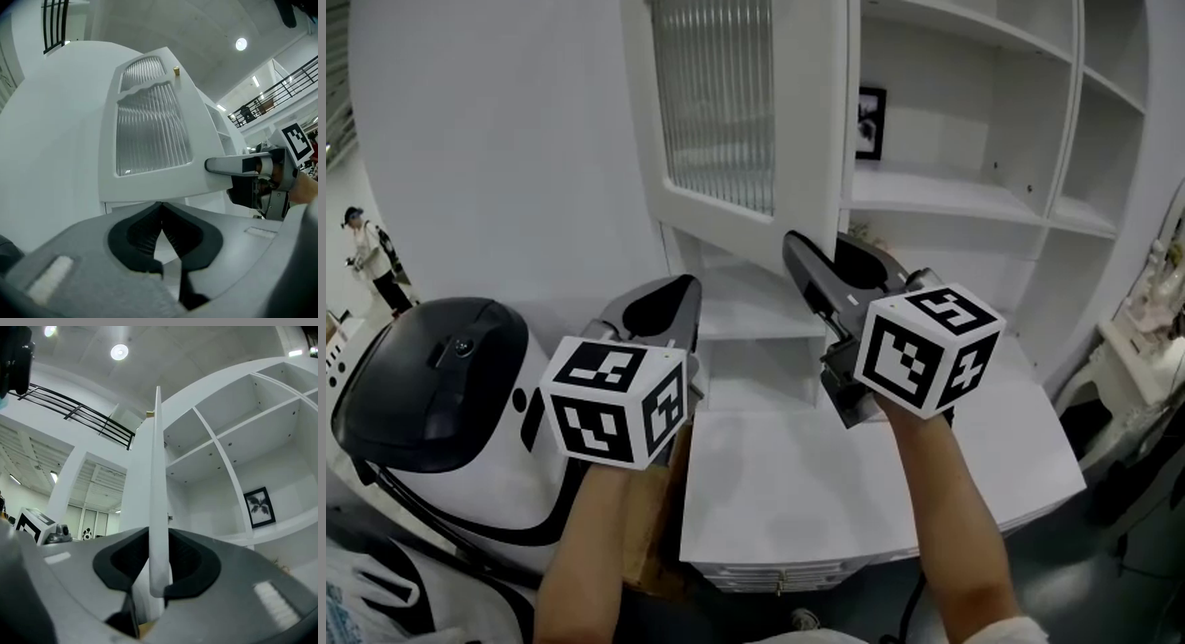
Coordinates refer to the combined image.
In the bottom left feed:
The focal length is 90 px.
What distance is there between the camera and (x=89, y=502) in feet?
13.01

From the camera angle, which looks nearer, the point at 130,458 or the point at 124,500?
the point at 124,500

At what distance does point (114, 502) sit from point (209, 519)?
426.1cm

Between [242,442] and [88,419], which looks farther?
[88,419]

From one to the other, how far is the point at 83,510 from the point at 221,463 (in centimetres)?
692.7

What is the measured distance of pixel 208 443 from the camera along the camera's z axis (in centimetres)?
29.4

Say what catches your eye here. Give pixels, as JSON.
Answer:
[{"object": "white-framed cabinet door", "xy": [156, 475]}]

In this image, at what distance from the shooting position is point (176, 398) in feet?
3.92

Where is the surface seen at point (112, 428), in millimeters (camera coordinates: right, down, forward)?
(-1166, -1395, 1967)

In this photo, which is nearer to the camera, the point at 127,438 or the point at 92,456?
the point at 92,456

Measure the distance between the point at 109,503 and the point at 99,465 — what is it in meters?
3.09

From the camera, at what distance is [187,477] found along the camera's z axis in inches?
19.31

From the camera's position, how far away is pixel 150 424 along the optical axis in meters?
1.62

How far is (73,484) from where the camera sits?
3.629ft

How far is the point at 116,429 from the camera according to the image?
6.677 ft

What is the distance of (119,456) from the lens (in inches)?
64.77

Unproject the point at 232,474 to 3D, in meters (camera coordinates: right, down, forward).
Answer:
(0.195, -0.026, 0.210)

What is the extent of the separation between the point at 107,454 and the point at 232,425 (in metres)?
1.73
